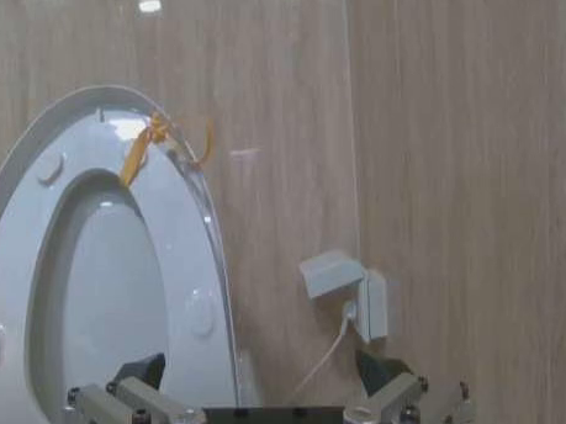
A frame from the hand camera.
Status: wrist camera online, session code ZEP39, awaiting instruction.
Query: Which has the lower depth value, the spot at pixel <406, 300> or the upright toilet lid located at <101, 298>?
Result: upright toilet lid located at <101, 298>
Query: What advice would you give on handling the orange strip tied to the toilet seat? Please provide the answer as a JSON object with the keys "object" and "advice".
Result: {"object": "orange strip", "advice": "Grasp it gently by a loose part and pull slowly to move the seat, avoiding sudden jerks."}
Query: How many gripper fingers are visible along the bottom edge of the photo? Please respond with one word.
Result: Two
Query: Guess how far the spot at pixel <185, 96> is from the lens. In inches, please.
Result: 34.3
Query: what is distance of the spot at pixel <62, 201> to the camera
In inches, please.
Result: 22.5
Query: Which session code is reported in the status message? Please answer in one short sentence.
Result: The reported session code is ZEP39.
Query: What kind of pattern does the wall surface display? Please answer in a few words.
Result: A beige wood-grain pattern
